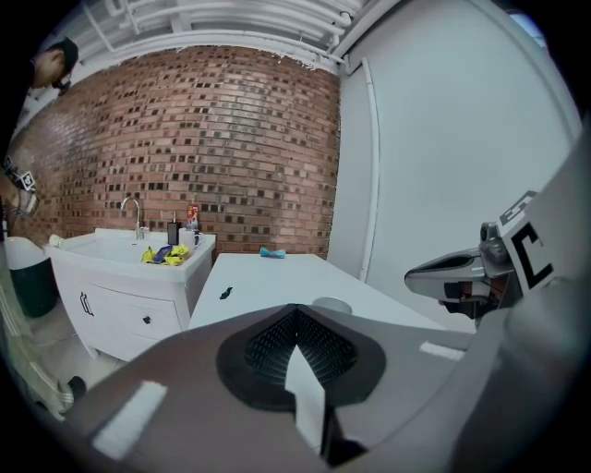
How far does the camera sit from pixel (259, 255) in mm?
761
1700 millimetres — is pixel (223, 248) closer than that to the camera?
Yes
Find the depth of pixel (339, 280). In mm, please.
548
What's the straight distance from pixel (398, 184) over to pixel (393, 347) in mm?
759
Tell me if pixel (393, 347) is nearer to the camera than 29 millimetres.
No
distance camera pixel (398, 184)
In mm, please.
568
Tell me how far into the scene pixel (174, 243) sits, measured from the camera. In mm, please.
641
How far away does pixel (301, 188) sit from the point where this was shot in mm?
956
